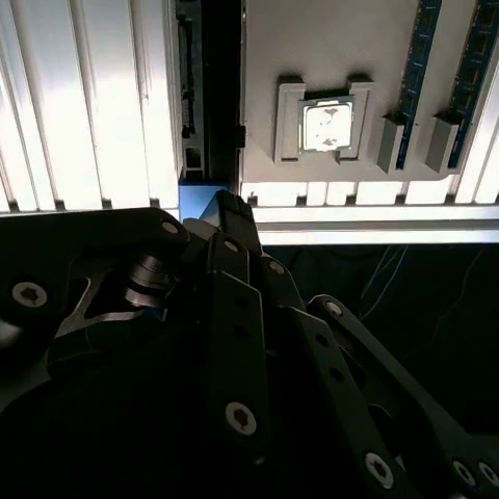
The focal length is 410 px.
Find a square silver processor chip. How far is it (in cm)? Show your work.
Pixel: (325, 119)
Endpoints: (326, 99), (326, 151)
Apparent span = 151 - 99 = 52 px
Physical span ≈ 3.5 cm
Distance = focal length · physical span / apparent span = 410 · 3.5 / 52 = 27.6 cm
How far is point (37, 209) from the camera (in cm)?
34.6
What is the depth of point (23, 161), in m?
0.33
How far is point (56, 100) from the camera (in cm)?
30.0
